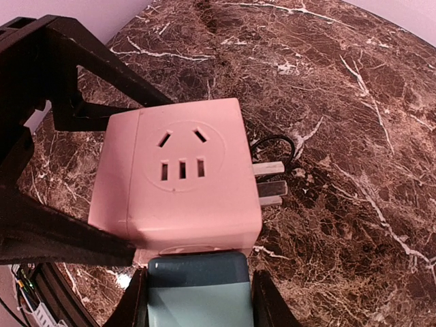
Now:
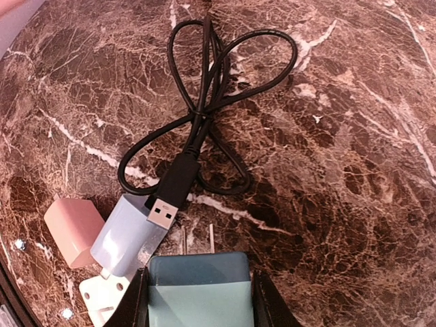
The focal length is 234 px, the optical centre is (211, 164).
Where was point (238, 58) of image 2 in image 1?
[257, 150]
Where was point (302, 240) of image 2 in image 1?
[295, 262]
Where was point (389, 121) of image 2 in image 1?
[352, 188]
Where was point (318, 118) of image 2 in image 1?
[306, 190]
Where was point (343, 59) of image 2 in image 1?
[324, 148]
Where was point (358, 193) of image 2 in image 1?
[329, 234]
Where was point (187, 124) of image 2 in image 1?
hidden
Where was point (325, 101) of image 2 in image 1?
[310, 179]
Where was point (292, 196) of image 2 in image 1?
[289, 237]
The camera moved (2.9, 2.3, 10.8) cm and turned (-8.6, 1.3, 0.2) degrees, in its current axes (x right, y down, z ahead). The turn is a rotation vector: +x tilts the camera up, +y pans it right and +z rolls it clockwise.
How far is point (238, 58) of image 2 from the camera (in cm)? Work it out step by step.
In image 1: (257, 150)
Lens distortion: too large to triangulate
Estimated depth: about 16.7 cm
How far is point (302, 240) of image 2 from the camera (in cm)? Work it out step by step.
In image 1: (295, 262)
Lens distortion: too large to triangulate
Estimated depth: about 13.3 cm
